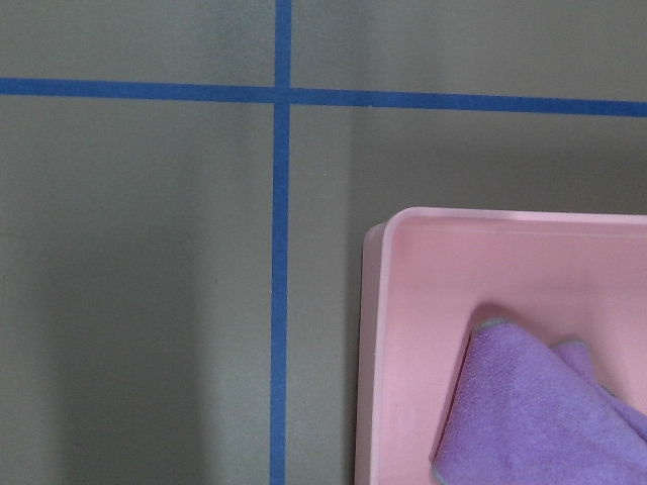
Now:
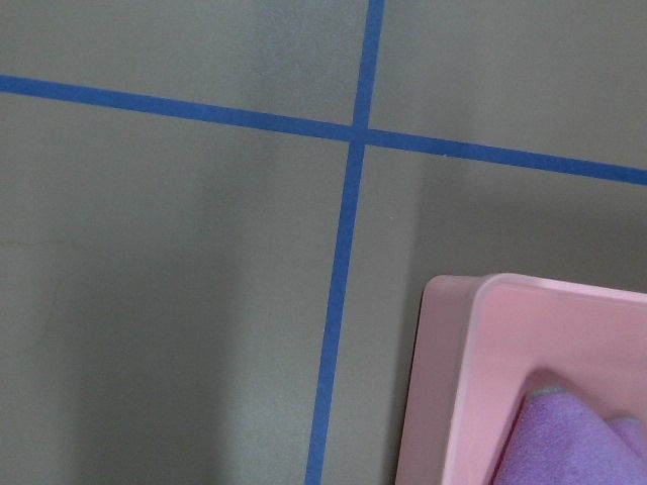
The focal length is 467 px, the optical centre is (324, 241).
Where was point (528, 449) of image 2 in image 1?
[476, 379]
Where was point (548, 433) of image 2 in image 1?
[493, 363]
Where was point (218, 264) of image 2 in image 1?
[160, 238]
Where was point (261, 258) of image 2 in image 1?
[201, 227]
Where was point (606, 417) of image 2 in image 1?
[553, 343]
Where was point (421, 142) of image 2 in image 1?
[345, 96]
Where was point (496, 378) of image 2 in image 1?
[443, 317]
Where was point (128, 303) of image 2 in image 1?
[77, 286]
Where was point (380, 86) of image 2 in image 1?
[298, 44]
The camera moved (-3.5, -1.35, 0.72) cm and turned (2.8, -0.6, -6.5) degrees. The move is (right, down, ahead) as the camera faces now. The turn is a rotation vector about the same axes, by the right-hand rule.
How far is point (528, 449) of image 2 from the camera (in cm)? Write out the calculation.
Match in image 1: (476, 379)
Lens distortion: small
With the camera's turn undone = (476, 379) rotated by (-2.8, 0.6, 6.5) degrees = (466, 422)
Disparity in x = 466 - 528 = -62 px
Pixels from centre = 466 - 324 = 142 px
Depth = (focal length · move right - pixels from centre · move ahead) / disparity = (467 · (-3.5) - 142 · 0.72) / (-62) = (-1634.5 - 102.24) / (-62) = -1736.74 / (-62) = 28.0 cm
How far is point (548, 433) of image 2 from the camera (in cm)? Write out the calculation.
Match in image 1: (493, 363)
Lens distortion: small
With the camera's turn undone = (493, 363) rotated by (-2.8, 0.6, 6.5) degrees = (485, 407)
Disparity in x = 485 - 548 = -63 px
Pixels from centre = 485 - 324 = 161 px
Depth = (focal length · move right - pixels from centre · move ahead) / disparity = (467 · (-3.5) - 161 · 0.72) / (-63) = (-1634.5 - 115.92) / (-63) = -1750.42 / (-63) = 27.8 cm
